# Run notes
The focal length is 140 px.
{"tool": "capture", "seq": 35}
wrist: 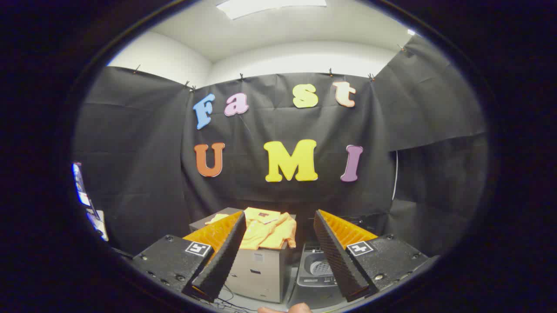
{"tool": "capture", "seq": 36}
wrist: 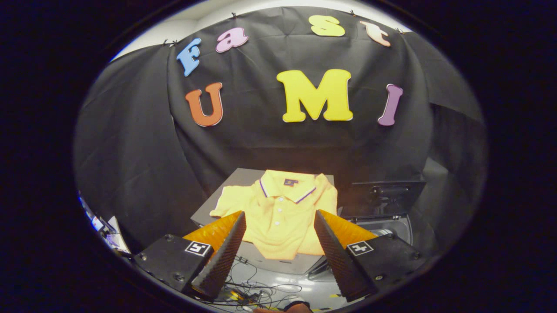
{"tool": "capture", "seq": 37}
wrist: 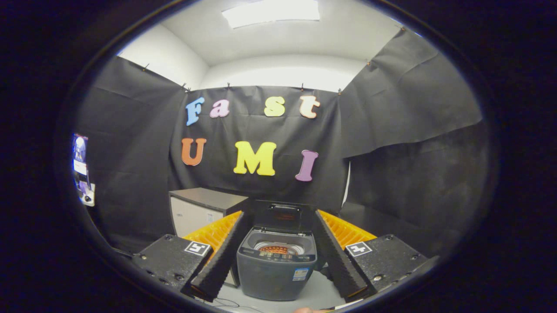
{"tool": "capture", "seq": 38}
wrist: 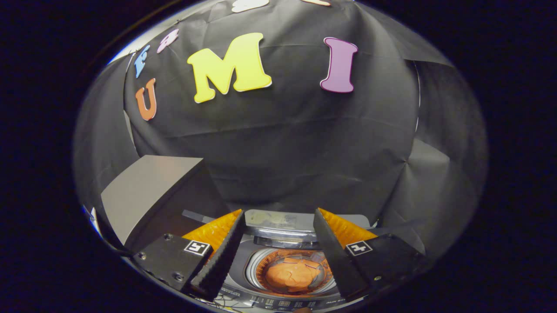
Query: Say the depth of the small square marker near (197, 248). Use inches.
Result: 2.2in.
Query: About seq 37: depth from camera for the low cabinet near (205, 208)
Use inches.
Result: 19.7in.
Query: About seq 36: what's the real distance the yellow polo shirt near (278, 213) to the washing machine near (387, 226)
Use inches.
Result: 19.4in.
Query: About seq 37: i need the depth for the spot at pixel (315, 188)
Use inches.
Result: 43.9in.
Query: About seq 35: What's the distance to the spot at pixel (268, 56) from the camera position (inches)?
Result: 41.2in.
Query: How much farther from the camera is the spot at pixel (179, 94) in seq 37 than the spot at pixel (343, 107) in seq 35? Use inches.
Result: 8.6in.
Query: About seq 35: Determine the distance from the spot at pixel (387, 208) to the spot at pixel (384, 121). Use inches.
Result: 27.6in.
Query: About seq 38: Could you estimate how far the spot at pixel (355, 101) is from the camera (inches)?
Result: 14.0in.
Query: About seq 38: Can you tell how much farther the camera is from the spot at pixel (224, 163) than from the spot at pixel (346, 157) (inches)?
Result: 3.1in.
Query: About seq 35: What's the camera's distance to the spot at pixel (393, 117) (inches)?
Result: 24.5in.
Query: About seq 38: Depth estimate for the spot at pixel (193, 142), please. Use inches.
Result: 19.6in.
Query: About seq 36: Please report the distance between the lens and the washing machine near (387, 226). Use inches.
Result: 15.4in.
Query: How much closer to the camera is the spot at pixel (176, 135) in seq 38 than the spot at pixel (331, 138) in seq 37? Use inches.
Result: 25.7in.
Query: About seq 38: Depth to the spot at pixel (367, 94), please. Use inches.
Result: 12.9in.
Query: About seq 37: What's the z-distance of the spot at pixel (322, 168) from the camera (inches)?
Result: 43.9in.
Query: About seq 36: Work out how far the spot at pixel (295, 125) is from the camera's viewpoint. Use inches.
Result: 28.7in.
